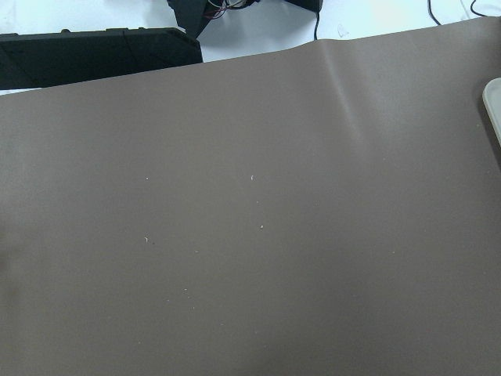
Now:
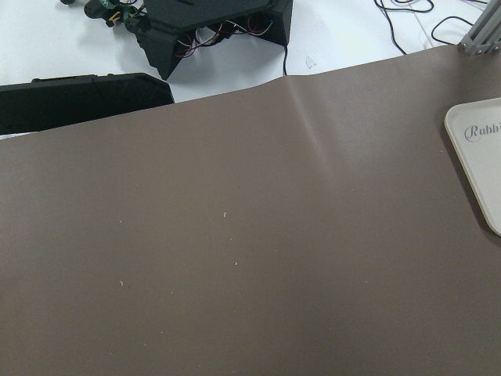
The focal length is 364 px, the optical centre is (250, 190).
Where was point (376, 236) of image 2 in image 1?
[406, 207]
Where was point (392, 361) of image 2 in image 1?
[415, 331]
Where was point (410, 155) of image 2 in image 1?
[445, 127]
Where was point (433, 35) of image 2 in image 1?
[472, 8]
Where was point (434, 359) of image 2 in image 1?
[458, 331]
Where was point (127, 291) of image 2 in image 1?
[151, 247]
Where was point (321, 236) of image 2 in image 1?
[349, 204]
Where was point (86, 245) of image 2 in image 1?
[111, 200]
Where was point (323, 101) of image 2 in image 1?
[357, 68]
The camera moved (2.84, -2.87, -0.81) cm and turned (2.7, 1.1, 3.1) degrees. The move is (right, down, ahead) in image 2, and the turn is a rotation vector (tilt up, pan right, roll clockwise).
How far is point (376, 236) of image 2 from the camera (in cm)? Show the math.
Match in image 1: (406, 207)
Lens distortion: small
Corrected for the turn = (406, 207) rotated by (-2.7, -1.1, -3.1) degrees = (399, 216)
Parallax in x = 399 − 376 = 23 px
Pixels from centre = 399 − 250 = 149 px
Depth = (focal length × move right − pixels from centre × move ahead) ÷ parallax = (364 × 2.84 − 149 × (-0.81)) ÷ 23 = (1033.76 − (-120.69)) ÷ 23 = 1154.45 ÷ 23 = 50.2 cm
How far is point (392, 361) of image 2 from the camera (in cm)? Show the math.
Match in image 1: (415, 331)
Lens distortion: small
Corrected for the turn = (415, 331) rotated by (-2.7, -1.1, -3.1) degrees = (418, 341)
Parallax in x = 418 − 392 = 26 px
Pixels from centre = 418 − 250 = 168 px
Depth = (focal length × move right − pixels from centre × move ahead) ÷ parallax = (364 × 2.84 − 168 × (-0.81)) ÷ 26 = (1033.76 − (-136.08)) ÷ 26 = 1169.84 ÷ 26 = 45.0 cm
